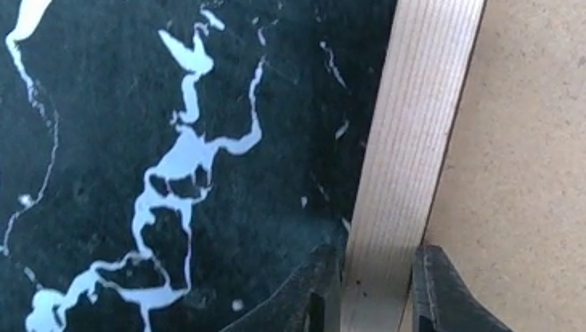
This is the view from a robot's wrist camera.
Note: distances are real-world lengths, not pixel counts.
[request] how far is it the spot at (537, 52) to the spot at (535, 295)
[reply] Roughly 60mm
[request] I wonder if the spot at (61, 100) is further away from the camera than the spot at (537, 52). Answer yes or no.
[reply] Yes
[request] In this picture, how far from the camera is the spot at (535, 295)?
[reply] Roughly 160mm
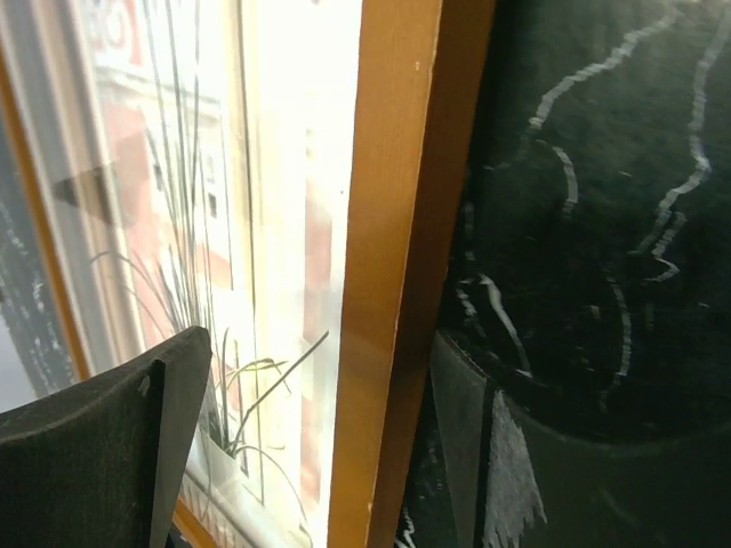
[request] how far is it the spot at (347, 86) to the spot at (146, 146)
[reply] Roughly 127mm
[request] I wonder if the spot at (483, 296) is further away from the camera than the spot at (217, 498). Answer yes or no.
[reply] No
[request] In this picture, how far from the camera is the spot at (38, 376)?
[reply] Roughly 656mm
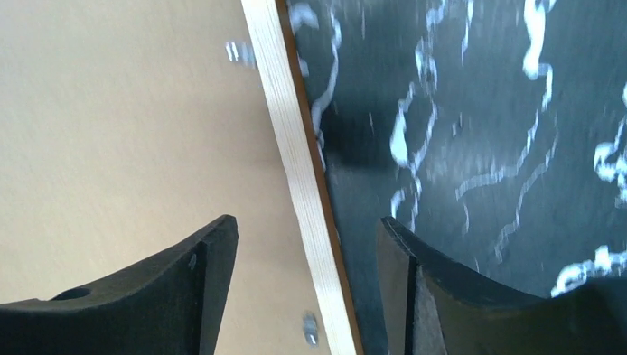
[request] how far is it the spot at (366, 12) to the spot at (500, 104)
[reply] Roughly 78mm
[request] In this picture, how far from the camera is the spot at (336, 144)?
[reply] Roughly 206mm
